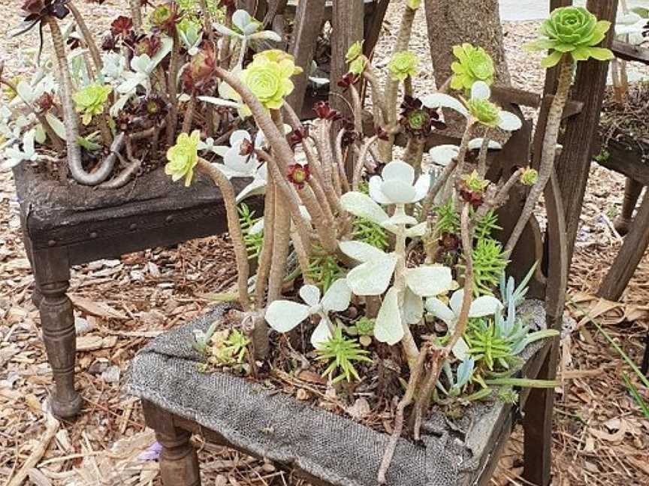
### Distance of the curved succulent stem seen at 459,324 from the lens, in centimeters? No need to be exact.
146

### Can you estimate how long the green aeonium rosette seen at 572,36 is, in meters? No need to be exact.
0.11

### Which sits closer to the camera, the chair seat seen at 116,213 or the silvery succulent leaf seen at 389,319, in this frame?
silvery succulent leaf

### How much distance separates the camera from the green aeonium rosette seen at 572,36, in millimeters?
1440

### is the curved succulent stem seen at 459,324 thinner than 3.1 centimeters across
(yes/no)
yes

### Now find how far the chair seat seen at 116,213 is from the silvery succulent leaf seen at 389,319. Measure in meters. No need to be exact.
0.81

